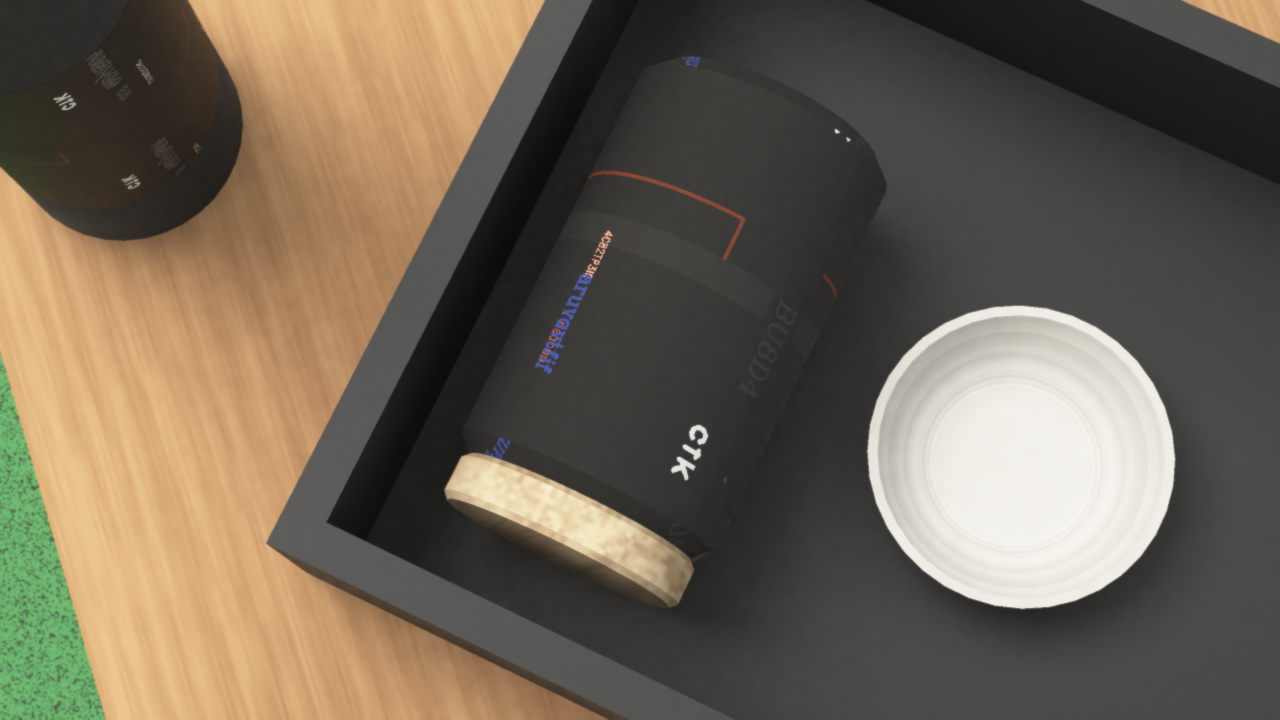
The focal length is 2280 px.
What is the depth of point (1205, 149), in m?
0.736
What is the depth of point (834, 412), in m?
0.722
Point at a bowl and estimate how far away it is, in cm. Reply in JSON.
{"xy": [1021, 457], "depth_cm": 71.5}
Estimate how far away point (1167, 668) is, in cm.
70.5
